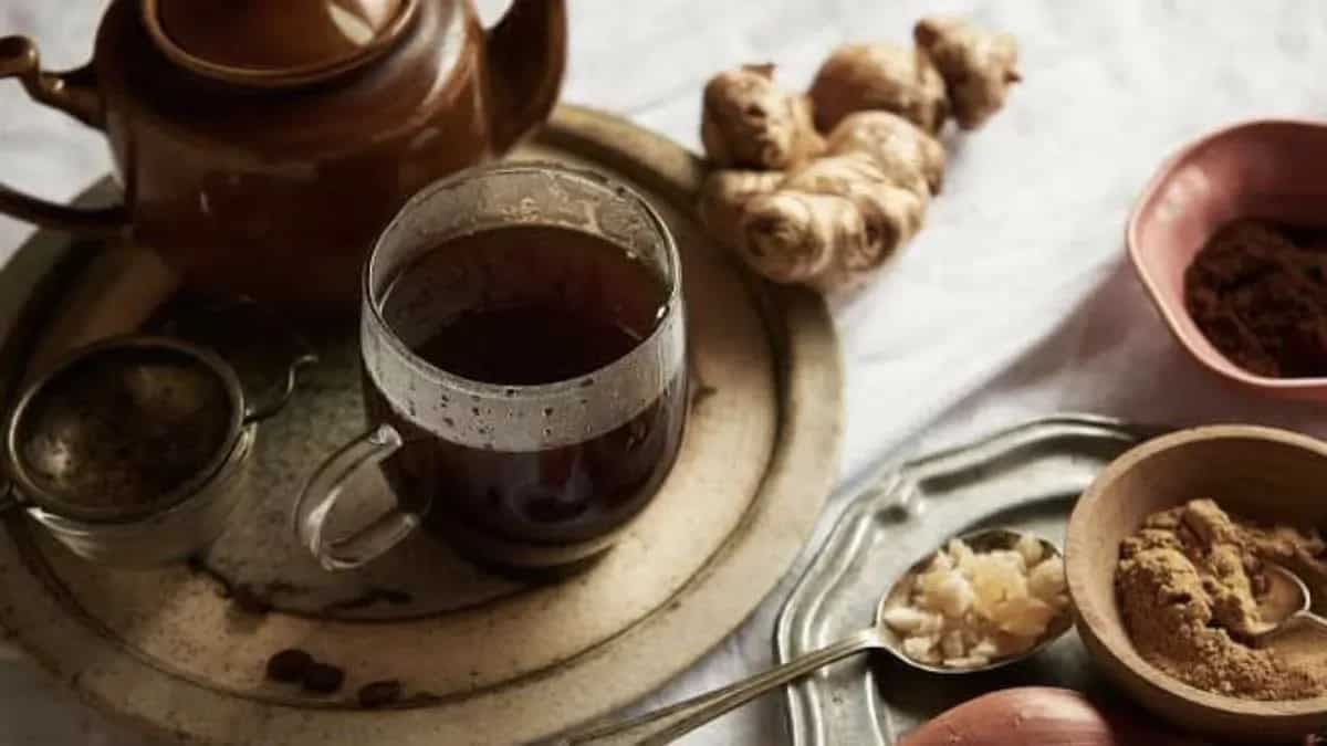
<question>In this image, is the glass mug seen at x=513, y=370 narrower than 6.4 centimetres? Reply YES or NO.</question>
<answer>NO</answer>
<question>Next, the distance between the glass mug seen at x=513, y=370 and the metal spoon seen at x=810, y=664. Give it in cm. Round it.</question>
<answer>10 centimetres</answer>
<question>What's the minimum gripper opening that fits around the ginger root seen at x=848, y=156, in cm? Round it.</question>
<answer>6 centimetres</answer>
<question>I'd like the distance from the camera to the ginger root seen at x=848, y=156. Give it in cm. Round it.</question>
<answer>77 centimetres</answer>
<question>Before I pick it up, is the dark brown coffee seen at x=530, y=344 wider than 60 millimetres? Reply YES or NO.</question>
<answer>YES</answer>
